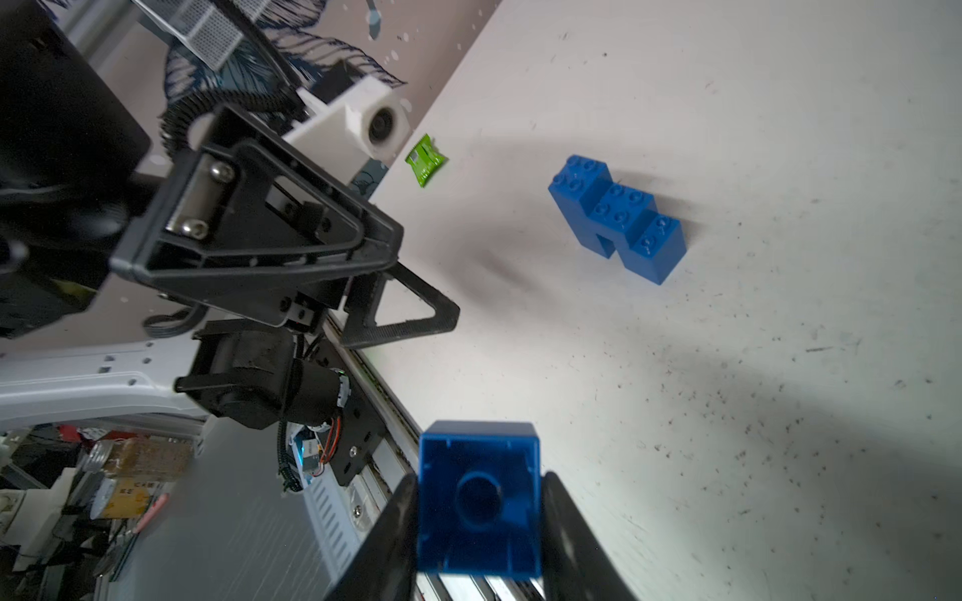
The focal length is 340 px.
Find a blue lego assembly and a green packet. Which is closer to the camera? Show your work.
Blue lego assembly: pixel (613, 216), depth ≈ 23.4 cm
Green packet: pixel (426, 159), depth ≈ 52.1 cm
Comparison: 23.4 < 52.1
Closer: blue lego assembly
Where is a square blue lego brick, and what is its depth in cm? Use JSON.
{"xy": [656, 253], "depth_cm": 23.1}
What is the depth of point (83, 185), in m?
0.148
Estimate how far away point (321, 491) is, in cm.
36.5
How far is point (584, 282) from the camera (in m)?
0.294
